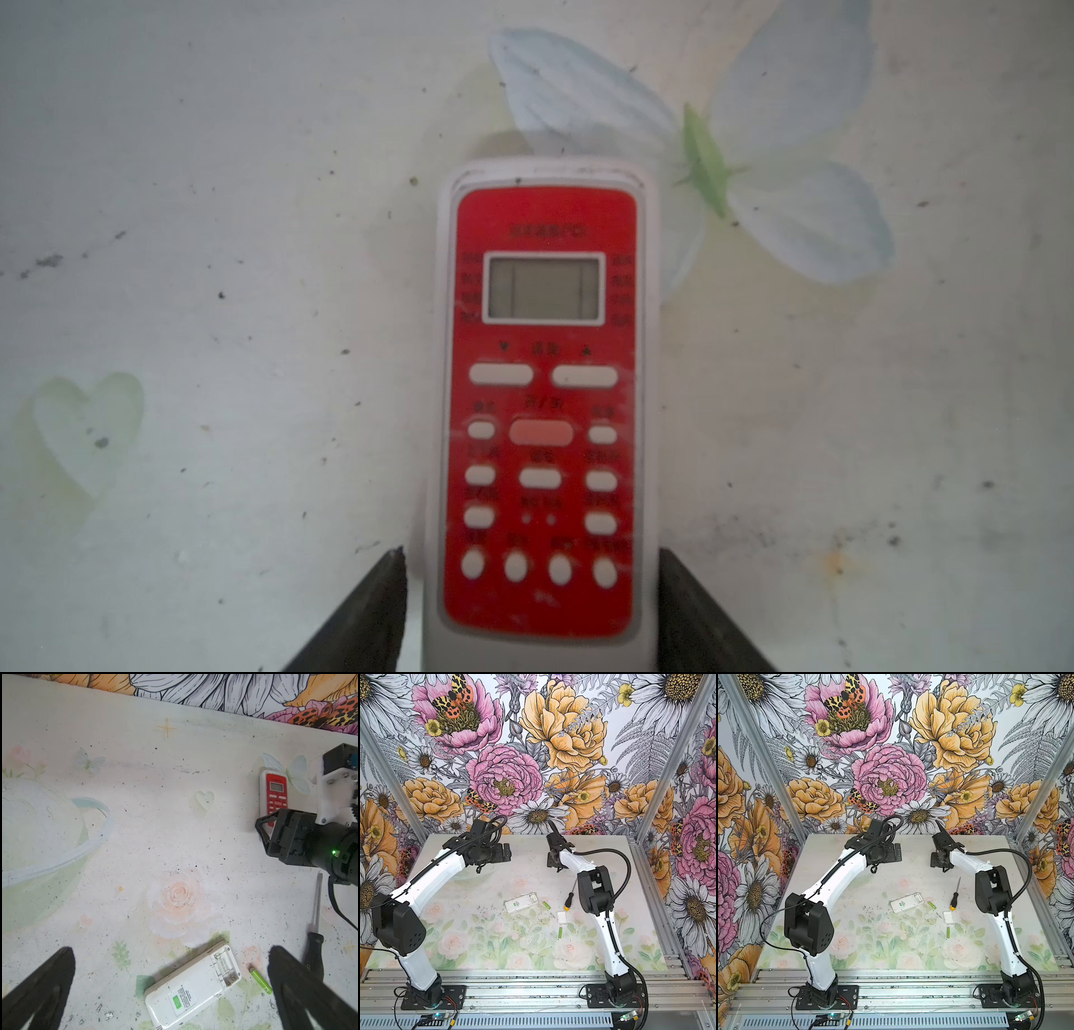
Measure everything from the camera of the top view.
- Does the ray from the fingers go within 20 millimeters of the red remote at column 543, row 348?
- No.
